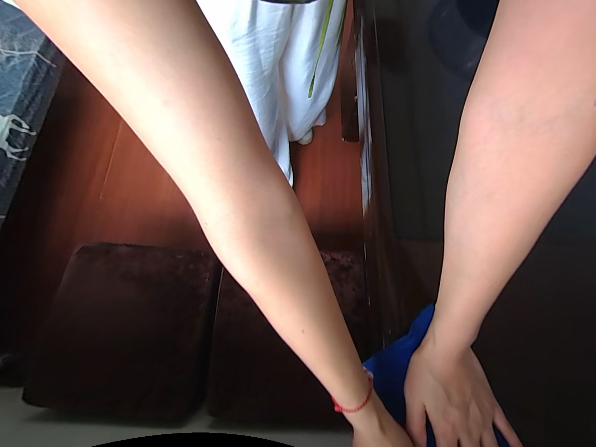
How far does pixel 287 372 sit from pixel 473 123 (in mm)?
644

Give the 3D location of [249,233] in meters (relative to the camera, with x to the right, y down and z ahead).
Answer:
(-0.036, 0.008, 0.187)

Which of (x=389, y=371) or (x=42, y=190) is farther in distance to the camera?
(x=42, y=190)

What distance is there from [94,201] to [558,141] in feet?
4.617

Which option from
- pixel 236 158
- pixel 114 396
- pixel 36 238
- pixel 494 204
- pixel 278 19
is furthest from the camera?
pixel 36 238

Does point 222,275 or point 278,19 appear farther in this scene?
point 222,275

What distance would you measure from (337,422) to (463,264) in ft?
1.734

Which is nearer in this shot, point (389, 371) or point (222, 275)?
point (389, 371)

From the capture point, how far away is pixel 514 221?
0.197m

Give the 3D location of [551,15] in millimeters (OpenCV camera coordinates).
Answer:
(144, -118, 144)

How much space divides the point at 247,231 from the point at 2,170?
44.70 inches

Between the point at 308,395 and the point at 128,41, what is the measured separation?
27.62 inches

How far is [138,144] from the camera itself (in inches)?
46.72

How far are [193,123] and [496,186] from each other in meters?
0.224

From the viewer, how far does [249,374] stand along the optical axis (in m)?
0.615

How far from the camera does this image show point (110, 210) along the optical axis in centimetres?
109.0

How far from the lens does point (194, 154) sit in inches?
6.29

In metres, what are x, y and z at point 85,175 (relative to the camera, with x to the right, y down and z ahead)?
(-0.915, -0.209, 1.085)

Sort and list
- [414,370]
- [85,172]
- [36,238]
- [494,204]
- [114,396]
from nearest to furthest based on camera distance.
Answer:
1. [494,204]
2. [414,370]
3. [114,396]
4. [36,238]
5. [85,172]

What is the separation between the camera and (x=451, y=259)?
251mm

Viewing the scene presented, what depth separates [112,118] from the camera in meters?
1.183

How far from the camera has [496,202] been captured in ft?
0.653

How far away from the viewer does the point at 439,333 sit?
0.270m
